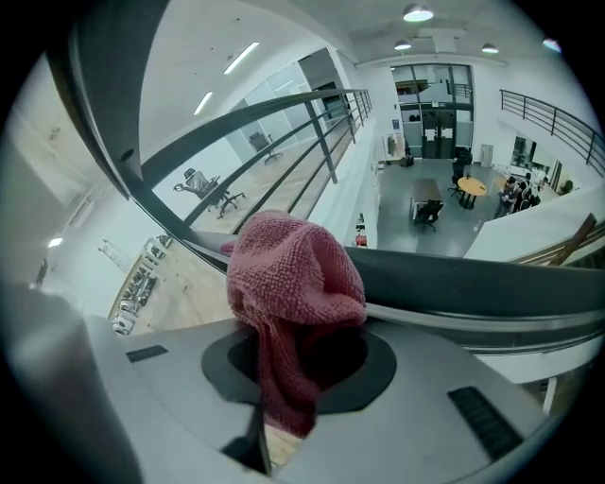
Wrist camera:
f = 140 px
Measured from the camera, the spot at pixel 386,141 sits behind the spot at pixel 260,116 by 194.4 inches.
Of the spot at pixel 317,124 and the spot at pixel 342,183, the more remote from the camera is the spot at pixel 342,183.
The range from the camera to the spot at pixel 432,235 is 134.2 inches.
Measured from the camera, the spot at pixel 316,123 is 44.2 inches away.
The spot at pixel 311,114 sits 41.9 inches from the camera.
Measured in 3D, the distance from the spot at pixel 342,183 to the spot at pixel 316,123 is 27.0 inches.
